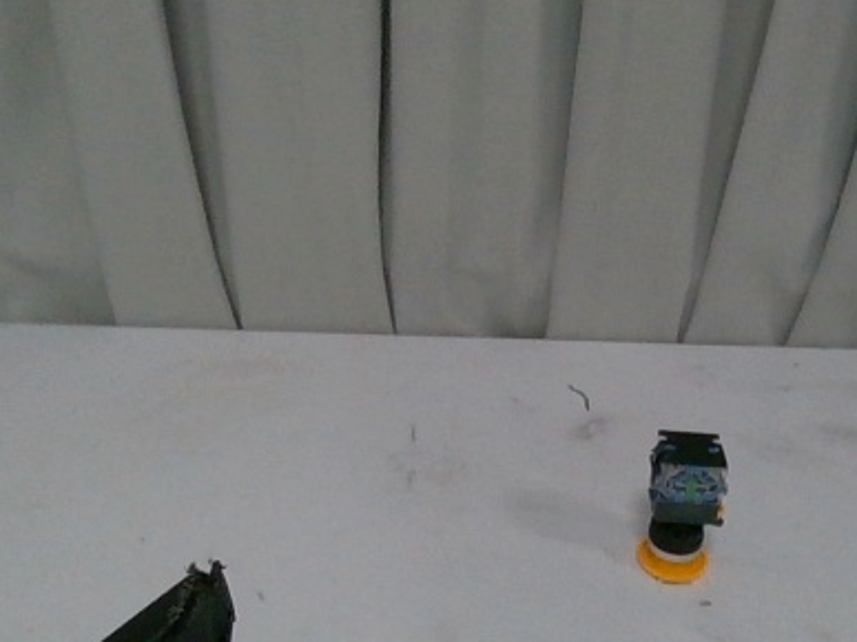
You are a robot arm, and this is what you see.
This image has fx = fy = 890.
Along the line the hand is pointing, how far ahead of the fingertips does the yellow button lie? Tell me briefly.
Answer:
279 mm along the approach axis.
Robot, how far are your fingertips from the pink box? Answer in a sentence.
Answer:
I don't see the pink box anywhere in the frame.
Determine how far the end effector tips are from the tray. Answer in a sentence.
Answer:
The camera can't see the tray from here.
